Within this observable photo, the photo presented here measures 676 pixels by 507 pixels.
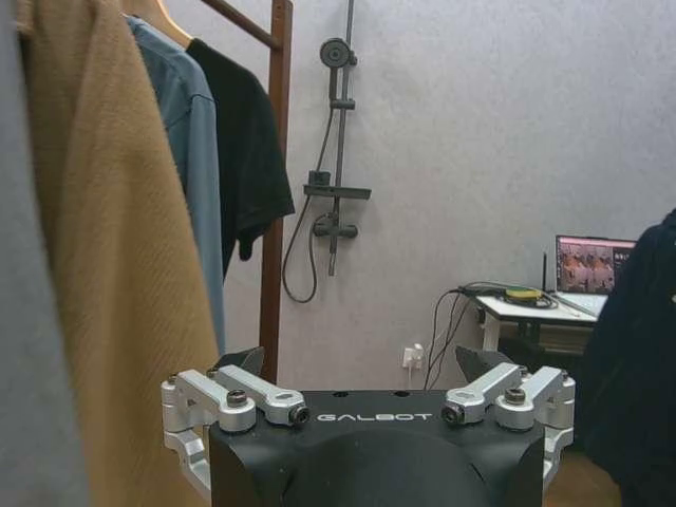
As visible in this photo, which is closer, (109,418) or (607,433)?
(109,418)

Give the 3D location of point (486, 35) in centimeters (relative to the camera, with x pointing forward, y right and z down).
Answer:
(173.0, 61.2, -93.1)

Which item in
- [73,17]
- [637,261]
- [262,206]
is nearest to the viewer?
[73,17]

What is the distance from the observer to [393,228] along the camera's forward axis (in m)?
1.831

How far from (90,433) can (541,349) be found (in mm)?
1371

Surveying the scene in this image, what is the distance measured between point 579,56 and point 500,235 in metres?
0.803

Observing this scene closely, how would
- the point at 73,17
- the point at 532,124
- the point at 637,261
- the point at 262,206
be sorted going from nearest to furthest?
the point at 73,17 → the point at 262,206 → the point at 637,261 → the point at 532,124

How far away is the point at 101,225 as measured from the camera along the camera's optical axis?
0.318m

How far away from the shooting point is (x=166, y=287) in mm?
344

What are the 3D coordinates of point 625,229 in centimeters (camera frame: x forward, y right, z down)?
(180.6, 124.5, -12.8)

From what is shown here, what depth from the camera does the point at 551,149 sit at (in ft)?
5.823

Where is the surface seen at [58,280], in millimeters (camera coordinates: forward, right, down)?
(304, -205, 15)

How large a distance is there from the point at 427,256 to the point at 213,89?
1422mm

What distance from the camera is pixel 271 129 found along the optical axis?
21.69 inches

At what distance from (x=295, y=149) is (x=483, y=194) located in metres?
0.833

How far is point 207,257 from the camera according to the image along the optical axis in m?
0.464

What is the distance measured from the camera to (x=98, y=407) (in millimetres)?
322

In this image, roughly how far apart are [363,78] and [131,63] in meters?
1.579

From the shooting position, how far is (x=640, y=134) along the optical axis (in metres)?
1.760

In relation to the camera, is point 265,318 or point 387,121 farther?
point 387,121

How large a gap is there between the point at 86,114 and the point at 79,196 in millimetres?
63

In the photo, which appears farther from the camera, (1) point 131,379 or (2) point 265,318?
(2) point 265,318

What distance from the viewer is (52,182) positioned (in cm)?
31.5
